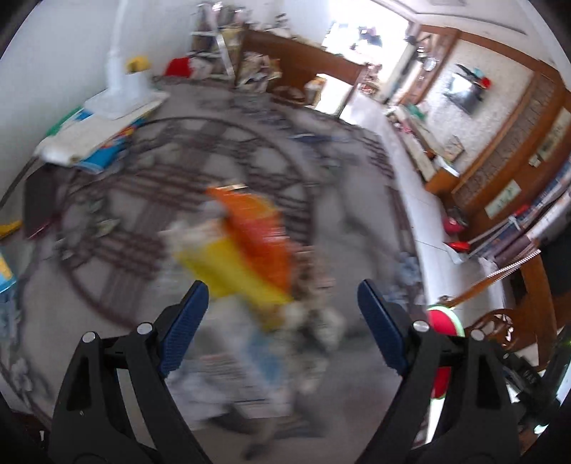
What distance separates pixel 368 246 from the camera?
0.343 metres

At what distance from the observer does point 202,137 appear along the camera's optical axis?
15.11 inches

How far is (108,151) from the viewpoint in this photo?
0.920 feet

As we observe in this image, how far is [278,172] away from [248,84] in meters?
0.437

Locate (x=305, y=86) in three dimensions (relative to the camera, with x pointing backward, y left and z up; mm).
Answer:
(-605, -70, 441)

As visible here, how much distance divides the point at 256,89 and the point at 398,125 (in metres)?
3.200

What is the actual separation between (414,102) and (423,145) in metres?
1.414

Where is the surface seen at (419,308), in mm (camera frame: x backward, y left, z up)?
(-298, -227, -142)

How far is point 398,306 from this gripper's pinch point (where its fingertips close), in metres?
0.069

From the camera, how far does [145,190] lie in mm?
280

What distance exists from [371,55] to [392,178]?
5155mm

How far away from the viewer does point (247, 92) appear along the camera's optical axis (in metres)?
0.561

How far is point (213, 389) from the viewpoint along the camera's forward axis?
0.134m

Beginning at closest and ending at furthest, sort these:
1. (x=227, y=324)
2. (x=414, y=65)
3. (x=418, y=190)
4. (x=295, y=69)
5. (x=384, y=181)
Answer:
1. (x=227, y=324)
2. (x=384, y=181)
3. (x=295, y=69)
4. (x=418, y=190)
5. (x=414, y=65)

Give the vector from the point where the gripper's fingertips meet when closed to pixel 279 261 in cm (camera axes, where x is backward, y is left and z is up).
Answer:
(-5.8, 0.4, 0.3)

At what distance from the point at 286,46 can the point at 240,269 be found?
669 millimetres

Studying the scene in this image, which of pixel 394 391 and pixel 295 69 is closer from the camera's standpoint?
pixel 394 391

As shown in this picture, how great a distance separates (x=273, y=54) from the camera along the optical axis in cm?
53.1

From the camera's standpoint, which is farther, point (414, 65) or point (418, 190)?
point (414, 65)

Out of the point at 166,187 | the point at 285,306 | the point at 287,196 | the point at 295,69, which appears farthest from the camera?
the point at 295,69

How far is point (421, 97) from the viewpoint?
2.821 meters

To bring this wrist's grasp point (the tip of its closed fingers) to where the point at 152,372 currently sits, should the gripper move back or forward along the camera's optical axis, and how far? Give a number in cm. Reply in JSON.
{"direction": "back", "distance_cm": 8.4}

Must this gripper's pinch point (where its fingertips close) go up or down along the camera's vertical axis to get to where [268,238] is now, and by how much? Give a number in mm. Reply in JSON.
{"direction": "up", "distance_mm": 22}

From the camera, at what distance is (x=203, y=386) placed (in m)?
0.134

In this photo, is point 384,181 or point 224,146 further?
point 384,181

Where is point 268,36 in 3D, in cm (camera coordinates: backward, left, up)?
(-48.4, 4.7, 56.8)

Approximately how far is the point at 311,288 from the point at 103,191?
33.0 cm
